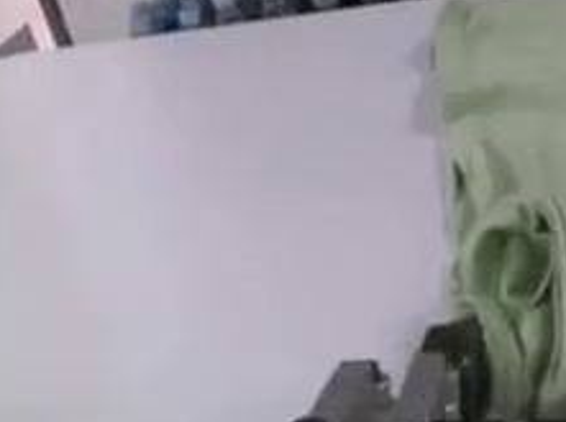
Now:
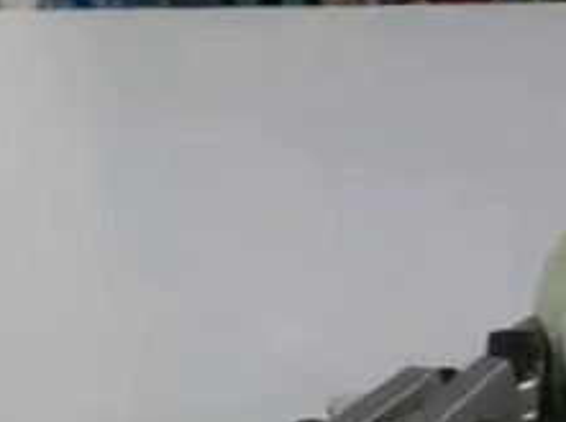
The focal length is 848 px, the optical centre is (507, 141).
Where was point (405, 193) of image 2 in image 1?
[423, 217]
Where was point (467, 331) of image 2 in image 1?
hidden
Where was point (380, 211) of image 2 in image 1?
[389, 243]
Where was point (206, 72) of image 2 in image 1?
[217, 95]
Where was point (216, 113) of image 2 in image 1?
[219, 141]
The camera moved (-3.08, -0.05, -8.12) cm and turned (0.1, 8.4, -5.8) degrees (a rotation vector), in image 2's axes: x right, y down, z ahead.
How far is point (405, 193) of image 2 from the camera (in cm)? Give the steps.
Match in image 1: (423, 217)
Lens distortion: small
Without the rotation = (423, 217) rotated by (-0.1, -8.4, 5.8) degrees = (287, 205)
Shift in x = 287 - 405 = -118 px
Pixels from centre = 287 - 507 = -220 px
Depth = (focal length * move right - pixels from centre * move ahead) / shift = (848 * (-3.08) - (-220) * (-8.12)) / (-118) = (-2611.84 - 1786.4) / (-118) = -4398.24 / (-118) = 37.3 cm
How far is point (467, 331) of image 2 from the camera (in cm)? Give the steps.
Match in image 1: hidden, so can't triangulate
Depth: about 29.4 cm
